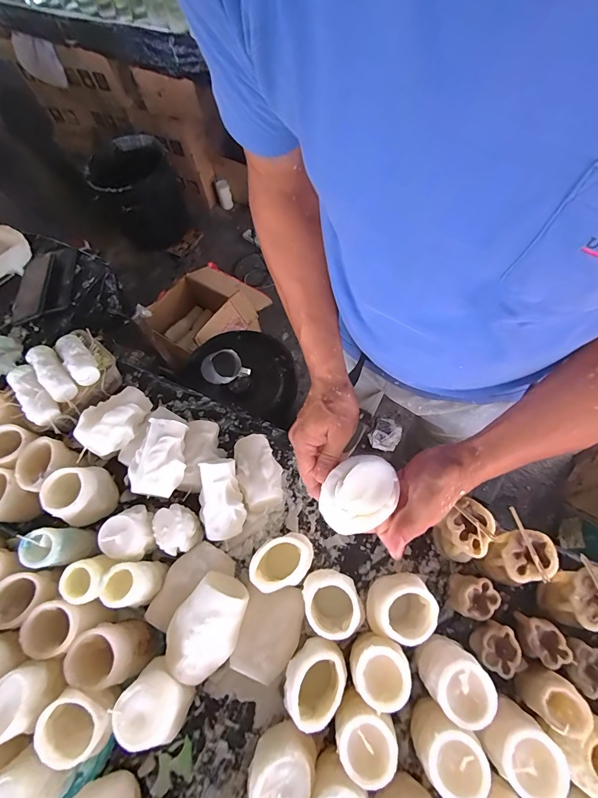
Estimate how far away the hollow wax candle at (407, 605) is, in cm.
47.9
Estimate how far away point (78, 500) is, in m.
0.52
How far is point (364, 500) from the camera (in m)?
0.38
